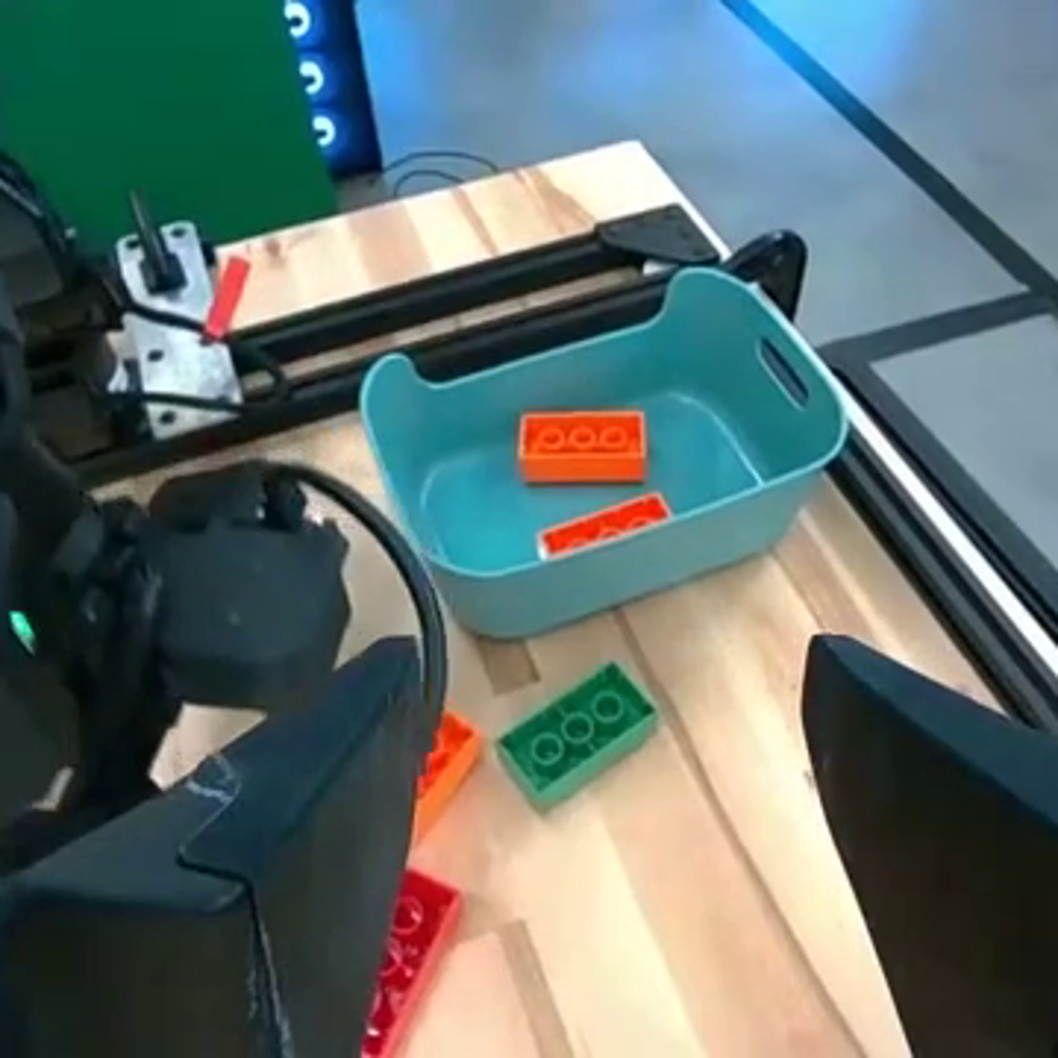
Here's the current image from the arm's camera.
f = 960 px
Question: If I drew a straight line from the small orange studded plastic brick at (454, 739) to the red block at (427, 906), how long would it be?
Answer: 7.0 cm

Question: How much does the green block at (592, 724) measure along its longest side?
Answer: I'd put the green block at (592, 724) at 6.7 cm.

Question: the green block at (592, 724), width
Answer: The green block at (592, 724): about 3.6 cm.

Question: How far is the red block at (427, 906) from me, looking through this camera?
Answer: Close to 36.3 cm.

